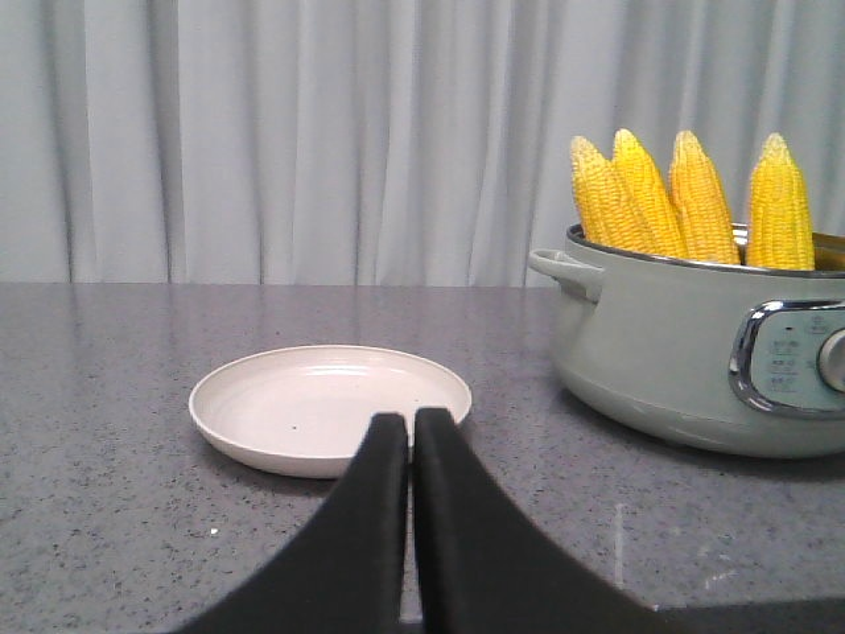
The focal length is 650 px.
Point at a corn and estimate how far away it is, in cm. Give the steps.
Pixel: (687, 200)
Edge pixels: (675, 207), (724, 193)
Span in pixels = √((724 − 675)² + (207 − 193)²) = 51 px
Actual span ≈ 4.3 cm
Distance from the camera = focal length × actual span / span in pixels = 650 × 4.3 / 51 = 54.8 cm
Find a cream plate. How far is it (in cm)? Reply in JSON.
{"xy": [332, 403], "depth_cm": 49.5}
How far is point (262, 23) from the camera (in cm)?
83.6
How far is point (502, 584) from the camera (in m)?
0.067
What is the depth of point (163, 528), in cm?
35.2
